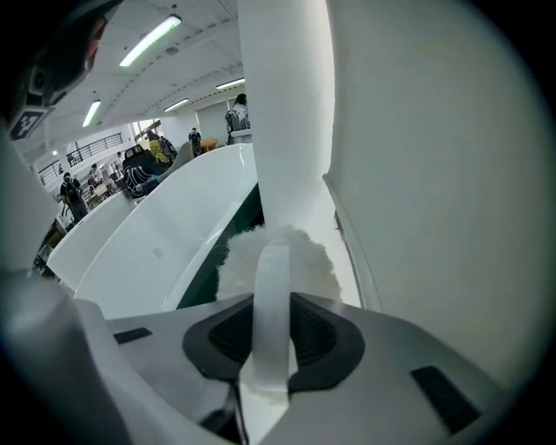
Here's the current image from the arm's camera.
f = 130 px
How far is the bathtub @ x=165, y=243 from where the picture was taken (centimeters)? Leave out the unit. 59.4
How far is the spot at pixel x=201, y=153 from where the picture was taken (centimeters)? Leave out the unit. 480.5
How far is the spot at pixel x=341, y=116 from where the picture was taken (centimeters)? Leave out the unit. 17.5
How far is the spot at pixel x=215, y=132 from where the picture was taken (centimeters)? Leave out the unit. 503.4
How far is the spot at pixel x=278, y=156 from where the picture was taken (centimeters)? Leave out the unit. 27.6
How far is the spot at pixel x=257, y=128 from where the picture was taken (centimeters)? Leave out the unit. 24.3
